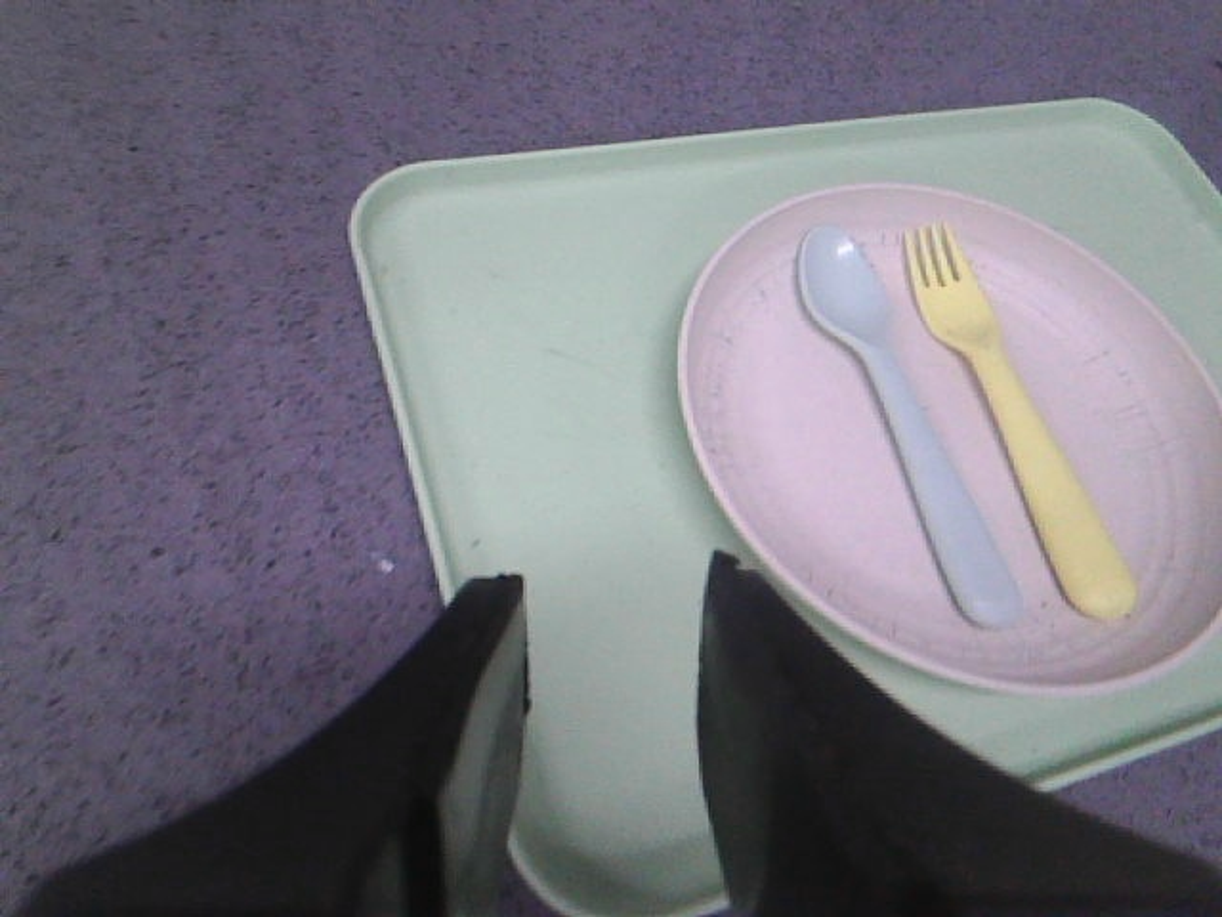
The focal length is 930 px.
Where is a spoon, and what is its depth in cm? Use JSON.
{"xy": [846, 300], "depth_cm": 34.9}
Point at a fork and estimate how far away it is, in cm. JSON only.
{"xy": [1083, 554], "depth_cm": 30.6}
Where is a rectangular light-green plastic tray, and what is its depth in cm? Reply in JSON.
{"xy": [527, 277], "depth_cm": 34.2}
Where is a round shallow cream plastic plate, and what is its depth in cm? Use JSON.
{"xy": [787, 430], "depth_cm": 32.3}
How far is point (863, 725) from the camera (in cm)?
8.0
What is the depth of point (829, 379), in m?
0.338
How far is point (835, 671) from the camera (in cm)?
9.0
